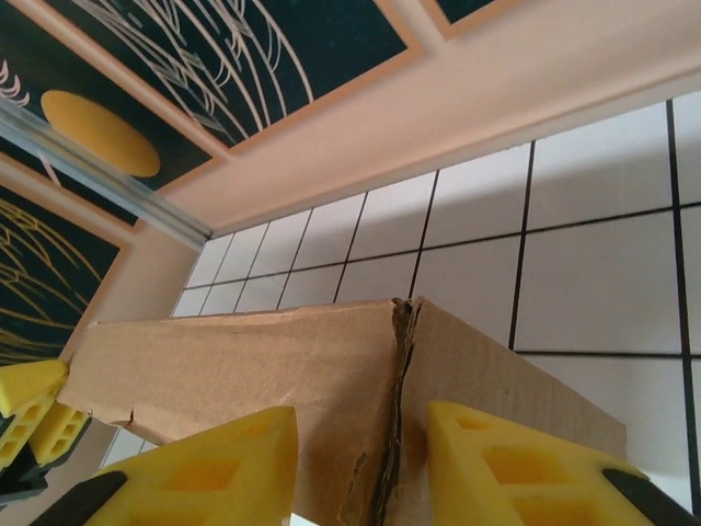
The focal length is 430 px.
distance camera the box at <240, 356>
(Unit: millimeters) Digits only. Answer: 129
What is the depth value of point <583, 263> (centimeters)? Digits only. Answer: 29.9
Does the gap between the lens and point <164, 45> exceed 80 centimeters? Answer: no
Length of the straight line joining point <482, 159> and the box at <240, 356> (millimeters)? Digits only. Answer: 354
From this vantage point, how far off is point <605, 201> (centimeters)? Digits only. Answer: 31.1
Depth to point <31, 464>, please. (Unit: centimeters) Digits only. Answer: 28.3
